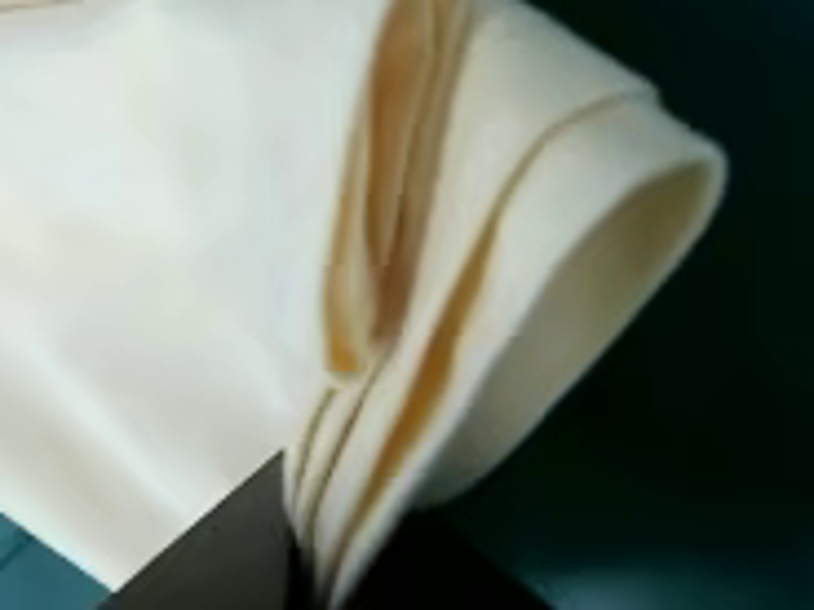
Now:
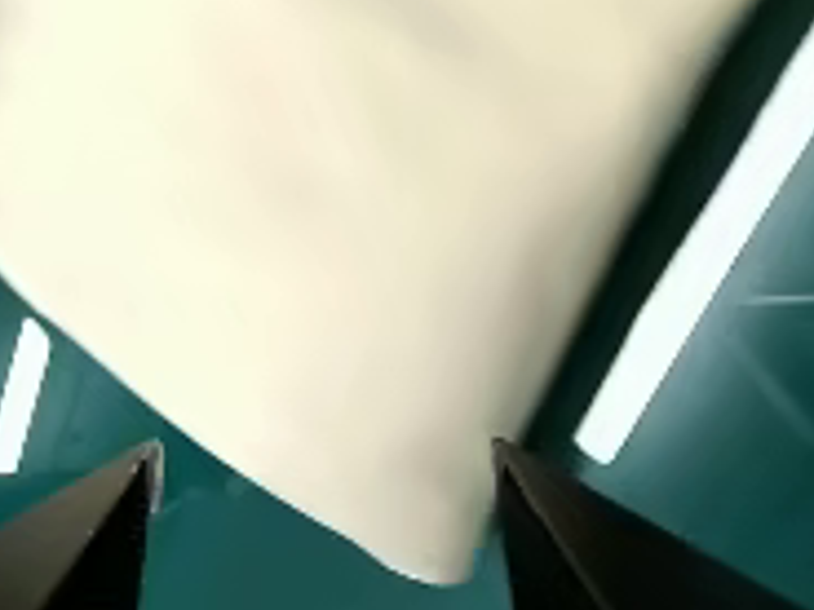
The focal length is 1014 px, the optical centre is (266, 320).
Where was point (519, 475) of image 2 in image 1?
on the gripper
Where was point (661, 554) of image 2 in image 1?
on the gripper
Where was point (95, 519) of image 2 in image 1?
on the gripper
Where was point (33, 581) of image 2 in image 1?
on the gripper
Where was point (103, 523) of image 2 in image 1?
on the gripper
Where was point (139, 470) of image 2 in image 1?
on the gripper
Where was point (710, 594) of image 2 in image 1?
on the gripper
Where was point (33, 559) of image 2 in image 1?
on the gripper
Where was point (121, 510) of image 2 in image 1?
on the gripper
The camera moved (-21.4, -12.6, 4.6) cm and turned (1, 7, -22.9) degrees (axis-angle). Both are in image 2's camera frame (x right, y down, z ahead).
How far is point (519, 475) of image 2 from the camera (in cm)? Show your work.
In image 1: it moves with the camera, so can't triangulate
Depth by eye ≈ 14.9 cm
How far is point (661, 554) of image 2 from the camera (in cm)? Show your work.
In image 1: it moves with the camera, so can't triangulate
Depth by eye ≈ 12.0 cm
